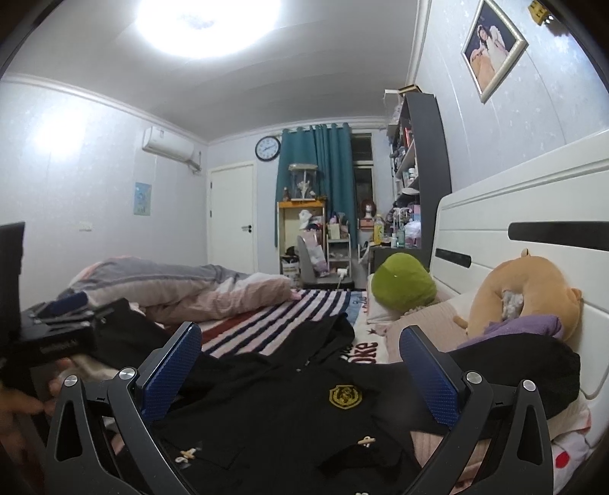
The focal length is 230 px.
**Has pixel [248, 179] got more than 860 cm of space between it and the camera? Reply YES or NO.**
NO

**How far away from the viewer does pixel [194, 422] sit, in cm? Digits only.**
37

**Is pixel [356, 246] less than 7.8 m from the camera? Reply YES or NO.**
YES

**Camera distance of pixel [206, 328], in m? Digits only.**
0.94

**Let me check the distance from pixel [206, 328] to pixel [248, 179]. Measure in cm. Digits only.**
313

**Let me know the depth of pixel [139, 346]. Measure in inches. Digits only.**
16

